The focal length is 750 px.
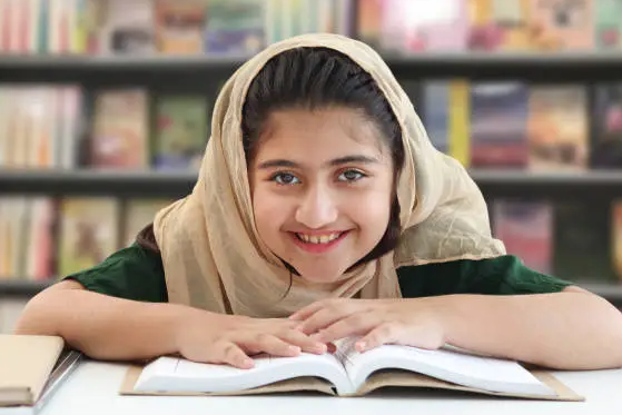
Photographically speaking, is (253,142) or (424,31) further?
(424,31)

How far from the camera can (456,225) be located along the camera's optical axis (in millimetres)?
1127

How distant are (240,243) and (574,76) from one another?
6.14ft

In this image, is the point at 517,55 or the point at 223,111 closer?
the point at 223,111

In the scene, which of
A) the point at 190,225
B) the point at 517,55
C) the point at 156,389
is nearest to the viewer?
the point at 156,389

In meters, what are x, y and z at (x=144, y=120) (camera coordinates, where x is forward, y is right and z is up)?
(2.52, -0.56, 0.29)

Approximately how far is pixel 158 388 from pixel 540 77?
7.03 feet

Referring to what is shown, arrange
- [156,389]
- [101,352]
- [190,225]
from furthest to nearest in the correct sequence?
[190,225] → [101,352] → [156,389]

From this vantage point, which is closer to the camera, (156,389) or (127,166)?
(156,389)

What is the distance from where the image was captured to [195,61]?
246 cm

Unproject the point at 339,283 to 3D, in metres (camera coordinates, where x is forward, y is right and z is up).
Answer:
(1.15, 0.04, -0.12)

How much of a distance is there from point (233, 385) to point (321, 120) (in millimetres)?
355

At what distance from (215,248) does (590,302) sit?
1.73 ft

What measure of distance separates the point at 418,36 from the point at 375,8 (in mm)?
165

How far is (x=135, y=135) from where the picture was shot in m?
2.51

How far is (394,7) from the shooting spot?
242 centimetres

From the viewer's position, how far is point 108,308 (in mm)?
975

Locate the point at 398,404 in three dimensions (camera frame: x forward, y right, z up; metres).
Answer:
(0.75, 0.09, -0.20)

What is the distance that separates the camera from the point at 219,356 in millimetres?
847

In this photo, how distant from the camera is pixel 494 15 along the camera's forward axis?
8.07 ft

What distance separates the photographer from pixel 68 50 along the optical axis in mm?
2441

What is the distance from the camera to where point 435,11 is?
243cm

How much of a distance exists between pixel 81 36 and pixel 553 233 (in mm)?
1694
